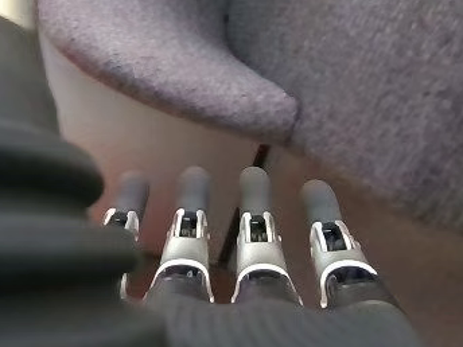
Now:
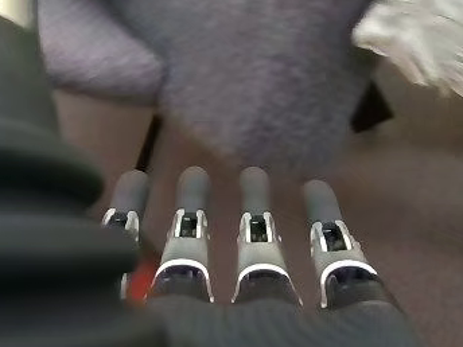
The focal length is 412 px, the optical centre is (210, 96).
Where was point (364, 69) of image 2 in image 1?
out of view
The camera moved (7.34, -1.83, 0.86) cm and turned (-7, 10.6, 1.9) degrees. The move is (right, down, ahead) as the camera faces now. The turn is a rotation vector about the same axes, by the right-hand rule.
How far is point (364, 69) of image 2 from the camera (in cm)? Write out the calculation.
Same point in image 1: out of view, so can't triangulate
Depth ~ 46.3 cm
